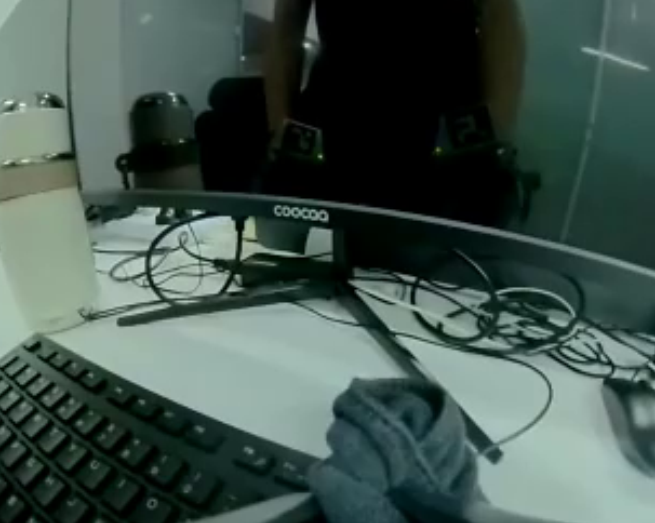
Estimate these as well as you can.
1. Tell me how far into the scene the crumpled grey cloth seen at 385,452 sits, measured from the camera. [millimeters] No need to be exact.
89 mm.
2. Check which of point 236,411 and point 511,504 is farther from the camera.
Point 236,411.
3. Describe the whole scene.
A white desk holds a wide monitor on a splayed stand, with a black keyboard in front and a mouse off to the right. Tangled cables lie behind and beside the stand, a bunched-up grey cloth sits in the foreground, and a pale container stands on the left. The dark screen shows a reflection of a person and the room.
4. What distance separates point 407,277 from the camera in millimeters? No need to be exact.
399 mm.
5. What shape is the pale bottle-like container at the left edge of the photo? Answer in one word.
Cylindrical
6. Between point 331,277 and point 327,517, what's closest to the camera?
Point 327,517.
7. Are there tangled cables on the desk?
Yes, there are tangled cables.
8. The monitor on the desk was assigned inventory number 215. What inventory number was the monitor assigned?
The monitor was assigned inventory number 215.
